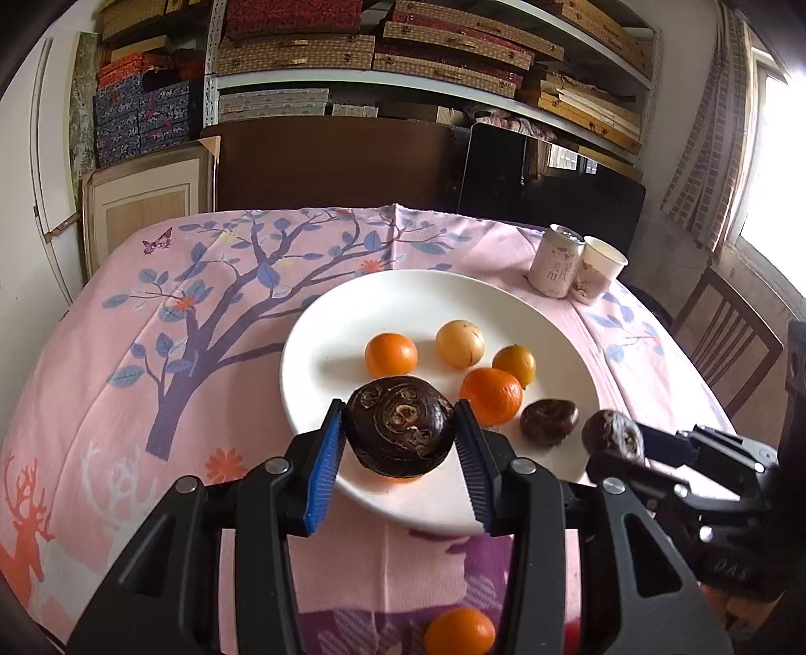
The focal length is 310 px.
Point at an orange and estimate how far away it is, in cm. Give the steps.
Pixel: (391, 354)
Opposite edges: (363, 357), (417, 351)
Apparent size = √((417 − 363)² + (357 − 351)²) = 54 px
Physical size ≈ 4.1 cm
Depth = focal length × physical size ÷ apparent size = 310 × 4.1 ÷ 54 = 23.5 cm
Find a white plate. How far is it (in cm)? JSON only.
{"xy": [353, 303], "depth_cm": 27.9}
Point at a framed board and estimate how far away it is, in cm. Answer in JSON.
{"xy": [146, 207], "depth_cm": 75.9}
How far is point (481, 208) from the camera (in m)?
1.034
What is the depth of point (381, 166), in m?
0.955
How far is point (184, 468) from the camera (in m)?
0.159
